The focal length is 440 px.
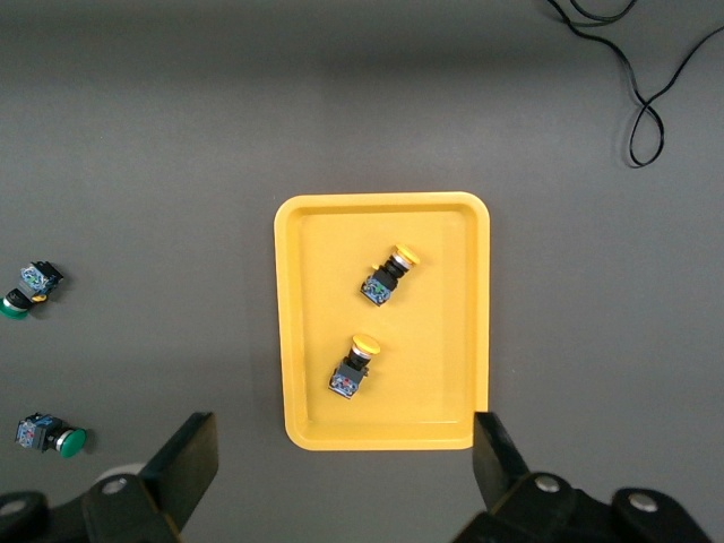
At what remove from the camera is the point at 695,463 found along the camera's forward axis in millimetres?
593

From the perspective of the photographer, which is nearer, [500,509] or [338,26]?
[500,509]

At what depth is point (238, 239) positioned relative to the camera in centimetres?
58.0

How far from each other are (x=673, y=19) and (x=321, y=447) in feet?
2.271

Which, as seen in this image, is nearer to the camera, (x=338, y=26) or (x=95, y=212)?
(x=338, y=26)

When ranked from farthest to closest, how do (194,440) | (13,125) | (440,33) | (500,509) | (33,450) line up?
(33,450), (13,125), (440,33), (194,440), (500,509)

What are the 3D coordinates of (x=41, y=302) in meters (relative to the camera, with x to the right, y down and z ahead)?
(-0.449, 0.041, 0.601)

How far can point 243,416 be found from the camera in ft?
2.002

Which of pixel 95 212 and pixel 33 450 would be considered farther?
pixel 33 450

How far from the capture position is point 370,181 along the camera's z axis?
1.848 feet

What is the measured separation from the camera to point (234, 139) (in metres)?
0.564

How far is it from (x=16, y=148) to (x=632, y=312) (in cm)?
84.3

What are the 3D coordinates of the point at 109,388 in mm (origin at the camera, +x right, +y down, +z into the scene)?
(-361, 163, 613)

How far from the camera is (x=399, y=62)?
1.784ft

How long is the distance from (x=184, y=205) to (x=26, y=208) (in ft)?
0.720

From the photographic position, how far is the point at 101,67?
1.833 feet

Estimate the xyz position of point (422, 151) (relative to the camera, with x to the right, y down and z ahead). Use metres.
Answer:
(0.073, -0.155, 0.556)

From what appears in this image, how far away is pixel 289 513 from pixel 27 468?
1.271 ft

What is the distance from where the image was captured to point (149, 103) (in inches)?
22.13

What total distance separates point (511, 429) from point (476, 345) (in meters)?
0.140

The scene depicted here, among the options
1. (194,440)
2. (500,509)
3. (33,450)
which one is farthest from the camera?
(33,450)

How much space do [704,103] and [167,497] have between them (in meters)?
0.686

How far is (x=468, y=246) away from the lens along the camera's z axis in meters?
0.565
